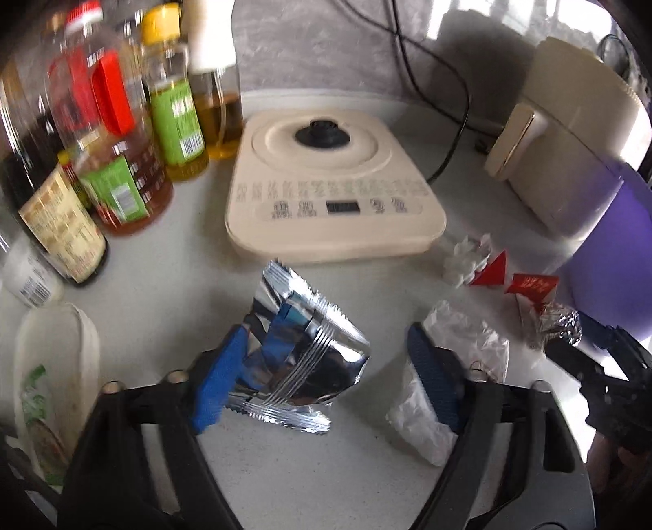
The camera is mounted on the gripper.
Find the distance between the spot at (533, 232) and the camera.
0.235 meters
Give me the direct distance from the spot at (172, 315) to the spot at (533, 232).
0.387 meters
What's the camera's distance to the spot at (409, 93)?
0.283 meters
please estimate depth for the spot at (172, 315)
0.148 meters
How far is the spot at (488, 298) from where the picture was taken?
0.176 meters
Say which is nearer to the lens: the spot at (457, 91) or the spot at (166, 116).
the spot at (166, 116)
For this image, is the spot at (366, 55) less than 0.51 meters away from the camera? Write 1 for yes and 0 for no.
1
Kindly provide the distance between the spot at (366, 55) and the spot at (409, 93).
0.087 meters
